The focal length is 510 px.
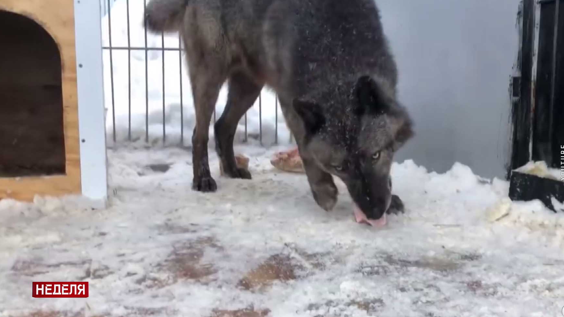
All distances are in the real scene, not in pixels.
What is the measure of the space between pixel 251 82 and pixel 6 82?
3.73ft

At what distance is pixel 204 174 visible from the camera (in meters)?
2.20

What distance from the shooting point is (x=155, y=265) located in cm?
121

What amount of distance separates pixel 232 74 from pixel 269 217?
3.14ft

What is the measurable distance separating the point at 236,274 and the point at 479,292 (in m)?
0.53

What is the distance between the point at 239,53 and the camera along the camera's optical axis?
7.11ft

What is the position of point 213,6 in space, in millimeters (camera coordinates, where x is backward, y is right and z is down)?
(-2160, -291, -647)

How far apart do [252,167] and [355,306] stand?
6.16 ft

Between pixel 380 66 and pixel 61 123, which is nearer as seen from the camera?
pixel 380 66

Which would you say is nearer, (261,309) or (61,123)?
(261,309)

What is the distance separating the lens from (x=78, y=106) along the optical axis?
1.73 metres

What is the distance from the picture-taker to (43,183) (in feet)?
5.72

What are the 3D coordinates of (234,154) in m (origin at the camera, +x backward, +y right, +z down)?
(-3.00, -0.28, -0.03)

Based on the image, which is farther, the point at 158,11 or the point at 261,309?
the point at 158,11

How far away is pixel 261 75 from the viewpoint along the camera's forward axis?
2151 millimetres

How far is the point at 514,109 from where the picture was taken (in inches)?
74.8

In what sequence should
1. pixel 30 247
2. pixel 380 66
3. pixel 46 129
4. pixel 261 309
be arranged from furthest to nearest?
pixel 46 129 → pixel 380 66 → pixel 30 247 → pixel 261 309

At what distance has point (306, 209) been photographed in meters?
1.80

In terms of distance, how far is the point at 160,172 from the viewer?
8.66 ft

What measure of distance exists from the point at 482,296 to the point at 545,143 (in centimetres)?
97

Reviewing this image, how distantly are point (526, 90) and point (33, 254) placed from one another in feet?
5.55

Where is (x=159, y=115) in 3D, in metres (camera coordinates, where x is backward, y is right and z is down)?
(-3.59, -0.87, -0.31)

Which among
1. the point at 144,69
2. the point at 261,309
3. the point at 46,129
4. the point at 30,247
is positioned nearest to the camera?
the point at 261,309
